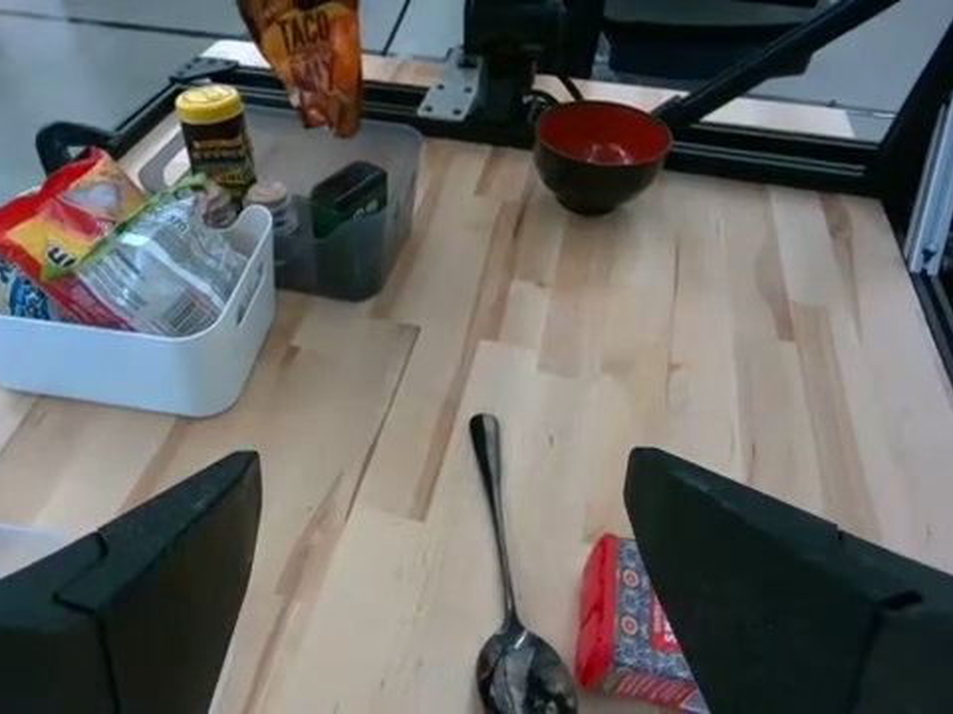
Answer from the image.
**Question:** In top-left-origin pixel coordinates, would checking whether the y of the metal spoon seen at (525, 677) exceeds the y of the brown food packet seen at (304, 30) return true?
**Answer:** yes

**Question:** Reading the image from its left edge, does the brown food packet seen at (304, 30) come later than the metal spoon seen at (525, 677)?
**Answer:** no

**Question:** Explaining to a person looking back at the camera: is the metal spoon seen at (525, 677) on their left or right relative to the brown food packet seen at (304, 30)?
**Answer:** left

